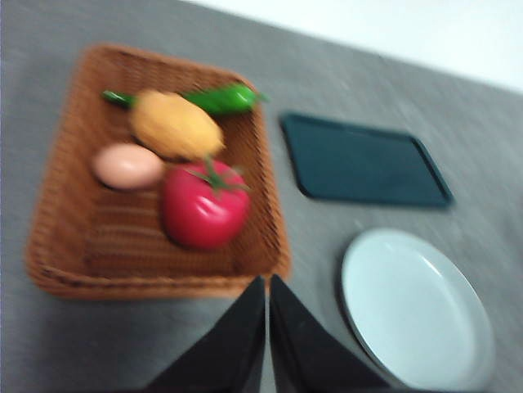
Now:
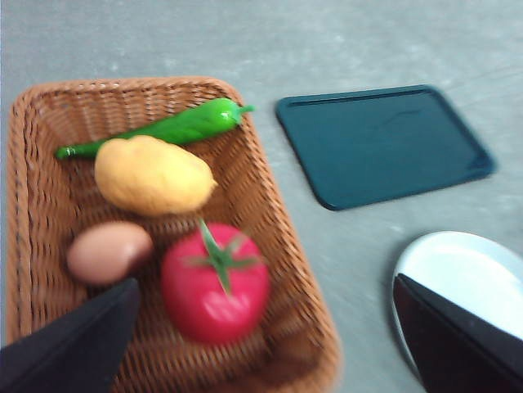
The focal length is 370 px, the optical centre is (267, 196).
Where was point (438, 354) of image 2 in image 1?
on the gripper
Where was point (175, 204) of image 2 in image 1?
[187, 147]
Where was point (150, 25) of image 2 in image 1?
[196, 38]
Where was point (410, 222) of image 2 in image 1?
[372, 224]
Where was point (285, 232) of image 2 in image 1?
[268, 185]
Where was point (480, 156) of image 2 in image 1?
[442, 195]
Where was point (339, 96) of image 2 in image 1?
[335, 123]
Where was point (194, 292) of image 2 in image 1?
[190, 195]
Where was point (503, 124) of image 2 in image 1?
[469, 178]
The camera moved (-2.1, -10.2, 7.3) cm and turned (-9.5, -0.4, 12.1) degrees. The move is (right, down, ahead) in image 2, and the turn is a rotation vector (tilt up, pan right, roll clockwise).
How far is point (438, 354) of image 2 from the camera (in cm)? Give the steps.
Same point in image 1: it moves with the camera, so can't triangulate
Depth by eye ≈ 9.6 cm
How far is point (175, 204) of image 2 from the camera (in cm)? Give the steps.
Same point in image 1: (187, 147)
Lens distortion: small
Corrected for the turn = (187, 147) rotated by (9.5, 0.4, -12.1) degrees = (172, 102)
Shift in y = 102 - 204 = -102 px
Pixels from centre = 102 - 196 = -94 px
Depth = (focal length * move down - pixels from centre * move ahead) / shift = (370 * (-10.2) - (-94) * 7.3) / (-102) = (-3774 - (-686.2)) / (-102) = -3087.8 / (-102) = 30.3 cm
